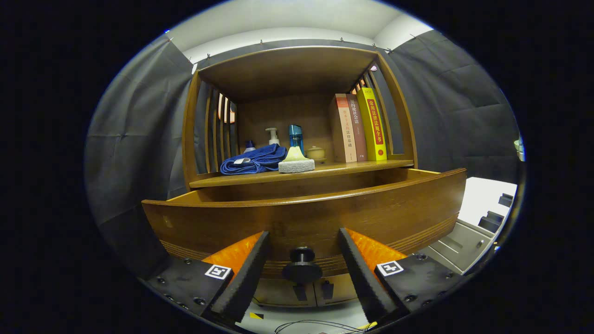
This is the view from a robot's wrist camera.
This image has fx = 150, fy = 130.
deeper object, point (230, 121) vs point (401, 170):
point (230, 121)
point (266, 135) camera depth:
68 cm
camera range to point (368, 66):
38 cm
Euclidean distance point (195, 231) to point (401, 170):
43 cm
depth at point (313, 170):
33 cm
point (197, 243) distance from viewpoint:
15 cm
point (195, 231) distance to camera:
15 cm
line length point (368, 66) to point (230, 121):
65 cm
